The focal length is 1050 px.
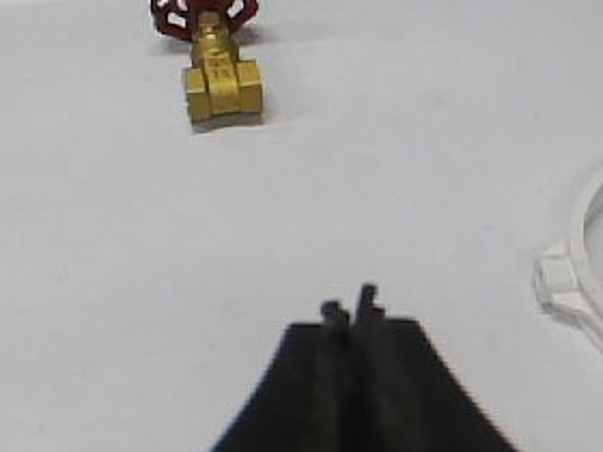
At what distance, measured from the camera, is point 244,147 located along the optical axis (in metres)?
0.474

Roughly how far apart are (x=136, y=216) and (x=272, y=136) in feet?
0.242

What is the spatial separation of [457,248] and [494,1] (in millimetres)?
177

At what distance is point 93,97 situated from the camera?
497 millimetres

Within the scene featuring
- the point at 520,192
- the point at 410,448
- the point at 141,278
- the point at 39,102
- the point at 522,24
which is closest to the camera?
the point at 410,448

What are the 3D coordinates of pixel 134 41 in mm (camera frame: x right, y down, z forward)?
(-83, -92, 525)

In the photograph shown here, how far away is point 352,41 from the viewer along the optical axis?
1.722ft

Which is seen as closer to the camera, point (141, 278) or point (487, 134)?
point (141, 278)

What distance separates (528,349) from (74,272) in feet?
0.589

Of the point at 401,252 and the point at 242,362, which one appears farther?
the point at 401,252

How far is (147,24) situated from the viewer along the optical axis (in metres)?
0.535

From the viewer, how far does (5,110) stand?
49.1cm

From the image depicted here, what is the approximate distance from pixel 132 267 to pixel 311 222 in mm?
75

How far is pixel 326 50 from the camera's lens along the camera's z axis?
52.1 cm

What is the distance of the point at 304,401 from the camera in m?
0.105

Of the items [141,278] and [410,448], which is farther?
[141,278]

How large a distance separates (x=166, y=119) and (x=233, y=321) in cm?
12.1

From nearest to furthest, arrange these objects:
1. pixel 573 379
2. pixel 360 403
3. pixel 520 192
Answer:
pixel 360 403 < pixel 573 379 < pixel 520 192

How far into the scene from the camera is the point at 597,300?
38.9cm

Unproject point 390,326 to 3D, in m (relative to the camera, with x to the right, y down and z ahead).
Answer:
(0.011, 0.012, 0.126)

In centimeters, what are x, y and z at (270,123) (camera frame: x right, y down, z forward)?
(-1.4, -4.7, 48.4)

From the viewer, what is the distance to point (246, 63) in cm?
47.7

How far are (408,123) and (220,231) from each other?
105mm
